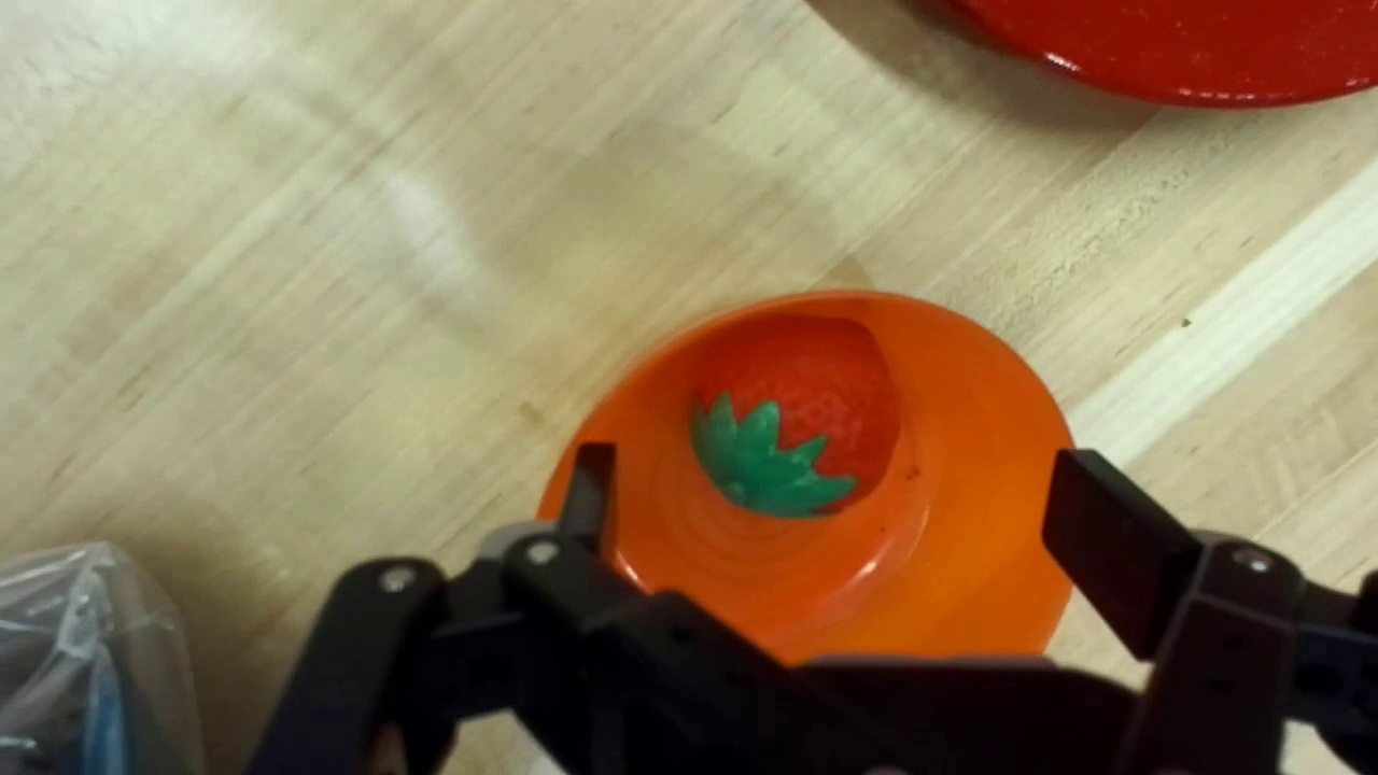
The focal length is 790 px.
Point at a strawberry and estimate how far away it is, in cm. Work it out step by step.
Pixel: (824, 392)
Edge pixels: (690, 416), (899, 416)
Apparent size = 899 - 690 = 209 px
Physical size ~ 4.9 cm
Distance = focal length * physical size / apparent size = 790 * 4.9 / 209 = 18.5 cm
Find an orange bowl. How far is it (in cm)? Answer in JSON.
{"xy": [990, 538], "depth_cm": 20.0}
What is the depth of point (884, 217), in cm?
19.1
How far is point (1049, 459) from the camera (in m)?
0.188
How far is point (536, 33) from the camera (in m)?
0.167
